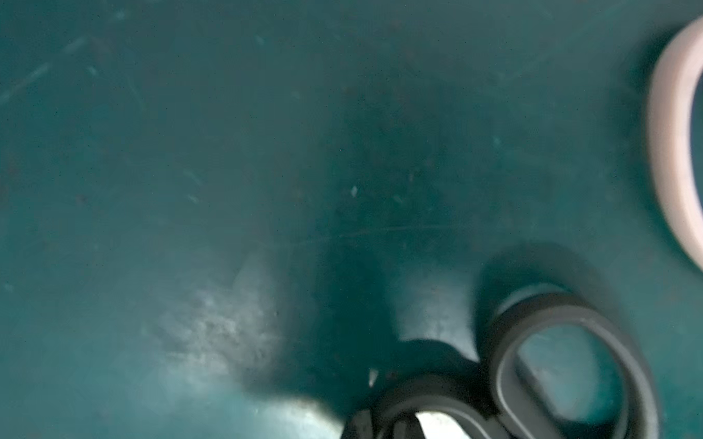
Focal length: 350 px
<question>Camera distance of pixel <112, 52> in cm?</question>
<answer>7.3 centimeters</answer>
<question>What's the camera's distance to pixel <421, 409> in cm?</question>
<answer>8.4 centimeters</answer>
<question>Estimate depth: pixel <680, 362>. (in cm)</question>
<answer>8.2 centimeters</answer>
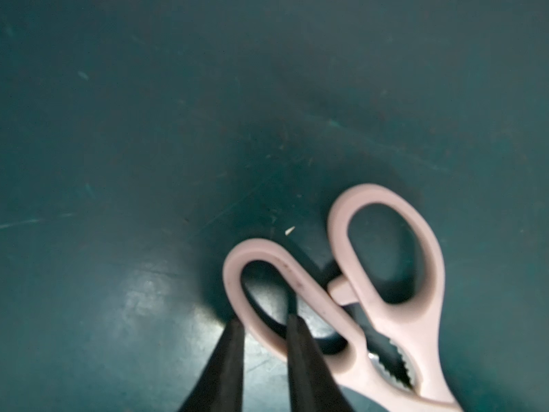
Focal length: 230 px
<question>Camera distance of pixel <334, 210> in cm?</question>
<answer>8.3 centimeters</answer>
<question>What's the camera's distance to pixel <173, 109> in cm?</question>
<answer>7.4 centimeters</answer>
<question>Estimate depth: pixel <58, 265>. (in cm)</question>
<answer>8.4 centimeters</answer>
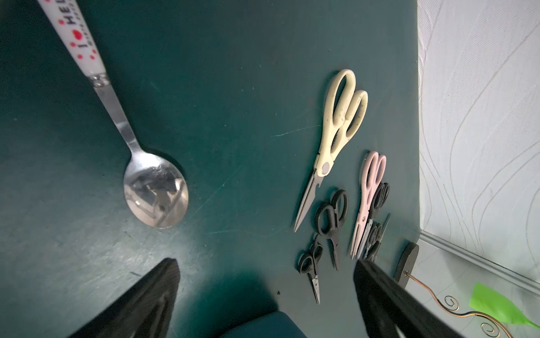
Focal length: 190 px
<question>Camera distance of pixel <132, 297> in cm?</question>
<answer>6.9 centimeters</answer>
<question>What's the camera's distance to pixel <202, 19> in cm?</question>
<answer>12.6 centimeters</answer>
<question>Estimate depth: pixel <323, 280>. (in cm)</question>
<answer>33.9 centimeters</answer>
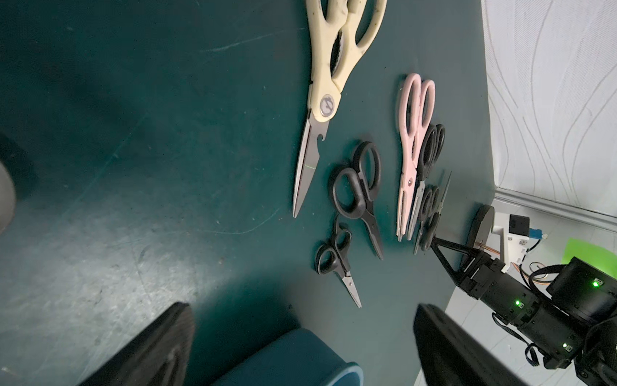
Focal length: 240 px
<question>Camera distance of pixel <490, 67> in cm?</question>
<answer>44.2 centimeters</answer>
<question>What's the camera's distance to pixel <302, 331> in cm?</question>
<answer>24.2 centimeters</answer>
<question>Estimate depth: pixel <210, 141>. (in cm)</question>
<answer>14.0 centimeters</answer>
